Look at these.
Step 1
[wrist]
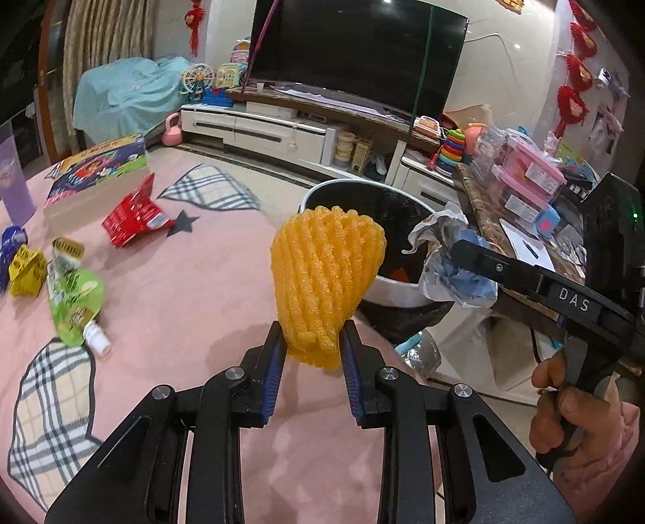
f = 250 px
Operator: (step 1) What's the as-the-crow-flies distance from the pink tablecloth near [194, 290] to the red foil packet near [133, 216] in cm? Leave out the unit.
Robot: 10.5
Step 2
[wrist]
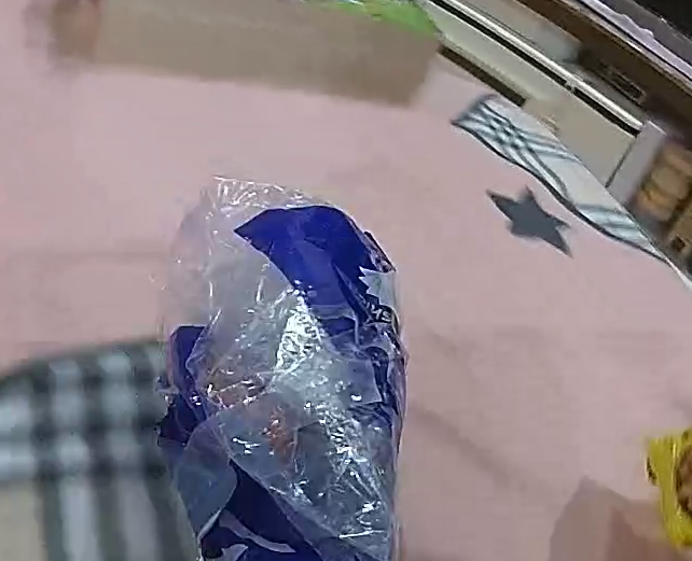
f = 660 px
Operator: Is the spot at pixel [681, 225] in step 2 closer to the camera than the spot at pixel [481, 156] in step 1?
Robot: No.
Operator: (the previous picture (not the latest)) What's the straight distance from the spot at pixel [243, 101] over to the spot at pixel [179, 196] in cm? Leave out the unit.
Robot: 139.5
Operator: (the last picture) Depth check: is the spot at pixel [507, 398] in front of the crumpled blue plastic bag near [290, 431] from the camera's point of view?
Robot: No.
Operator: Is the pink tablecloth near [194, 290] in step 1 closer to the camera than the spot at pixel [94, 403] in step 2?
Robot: No.
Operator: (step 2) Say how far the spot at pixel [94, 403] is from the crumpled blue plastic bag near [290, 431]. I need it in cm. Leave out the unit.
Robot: 7.3
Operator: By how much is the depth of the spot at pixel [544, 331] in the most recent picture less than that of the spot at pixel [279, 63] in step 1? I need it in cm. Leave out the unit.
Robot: 86.0
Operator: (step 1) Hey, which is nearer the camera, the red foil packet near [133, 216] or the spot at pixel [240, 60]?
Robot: red foil packet near [133, 216]
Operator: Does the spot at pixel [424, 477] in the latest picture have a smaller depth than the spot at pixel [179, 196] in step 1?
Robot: Yes.
